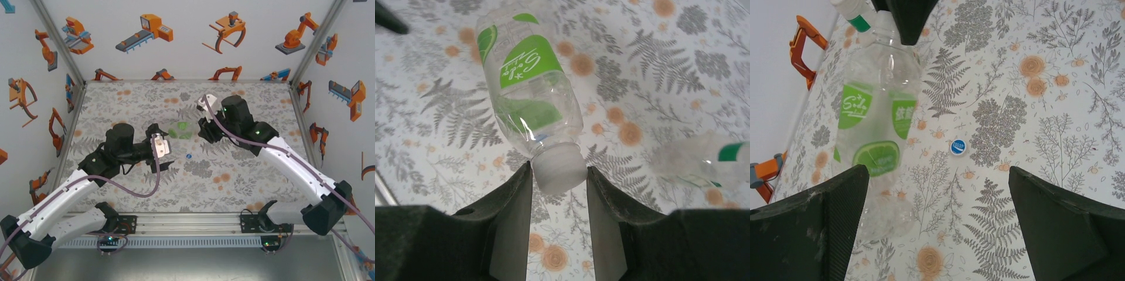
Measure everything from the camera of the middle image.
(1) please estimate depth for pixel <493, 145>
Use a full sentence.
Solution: The camera sees pixel <493, 145> at a depth of 15.1 inches.
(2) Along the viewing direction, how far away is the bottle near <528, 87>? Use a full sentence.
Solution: Judging by eye, the bottle near <528, 87> is 5.7 inches from the camera.
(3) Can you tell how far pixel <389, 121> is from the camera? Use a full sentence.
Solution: The camera sees pixel <389, 121> at a depth of 15.0 inches.
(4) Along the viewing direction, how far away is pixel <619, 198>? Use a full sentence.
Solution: Judging by eye, pixel <619, 198> is 3.5 inches from the camera.
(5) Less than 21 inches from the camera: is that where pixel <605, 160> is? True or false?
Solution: true
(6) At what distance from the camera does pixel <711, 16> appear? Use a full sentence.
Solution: From where the picture was taken, pixel <711, 16> is about 16.9 inches away.
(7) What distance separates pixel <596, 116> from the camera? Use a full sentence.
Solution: The camera depth at pixel <596, 116> is 15.6 inches.
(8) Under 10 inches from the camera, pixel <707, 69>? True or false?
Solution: false
